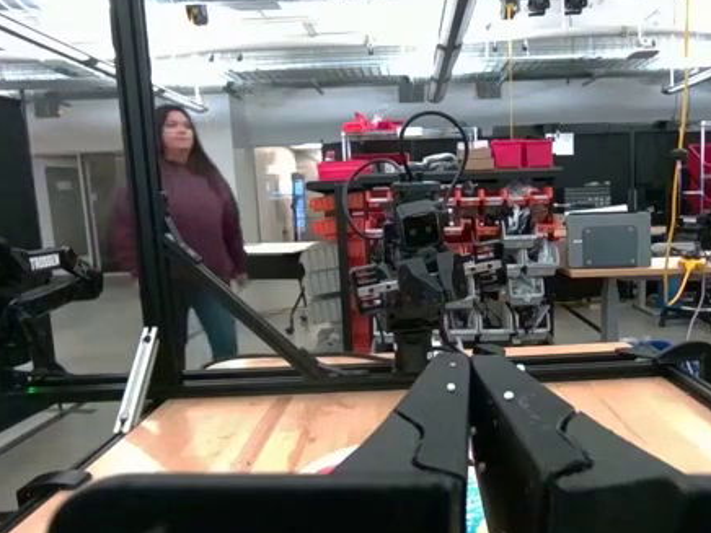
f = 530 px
Subtracting the depth of the surface at (26, 419) from that of the surface at (69, 220) gives 1.93 metres.
As far as I can tell, the surface at (335, 70) is 4.82 metres from the camera.
Depth-wise, of the surface at (165, 30) and the surface at (573, 388), the nearer is the surface at (573, 388).
The surface at (336, 25) appears at a camera distance of 4.36 metres.
Looking through the camera, the surface at (543, 224) is about 2.28 metres away.
As the crow flies, the surface at (165, 30) to the surface at (26, 419) is 3.18 metres.
